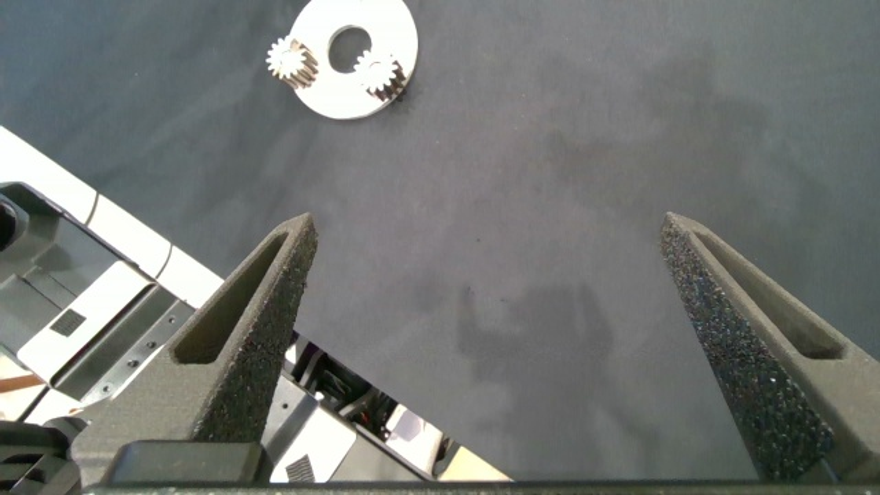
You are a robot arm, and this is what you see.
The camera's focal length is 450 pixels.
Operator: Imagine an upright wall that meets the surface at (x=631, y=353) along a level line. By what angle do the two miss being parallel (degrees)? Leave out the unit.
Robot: 90
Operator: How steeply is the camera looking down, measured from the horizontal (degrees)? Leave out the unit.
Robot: 76
